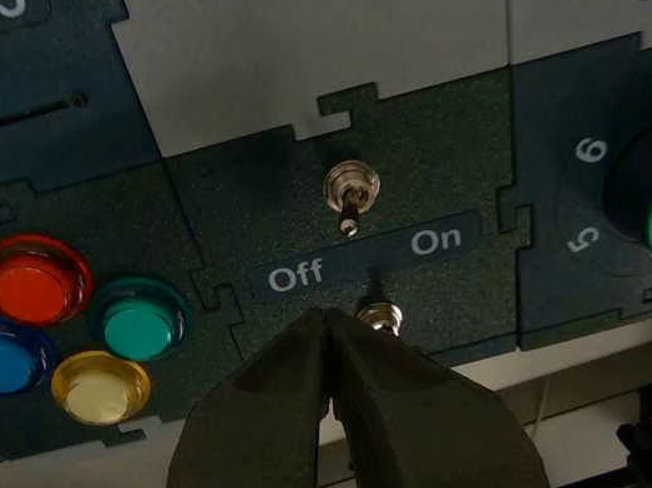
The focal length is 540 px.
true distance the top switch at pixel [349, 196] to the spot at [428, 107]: 3.3 cm
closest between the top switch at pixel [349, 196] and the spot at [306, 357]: the spot at [306, 357]
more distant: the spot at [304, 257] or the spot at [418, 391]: the spot at [304, 257]
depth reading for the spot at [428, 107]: 15.3 cm
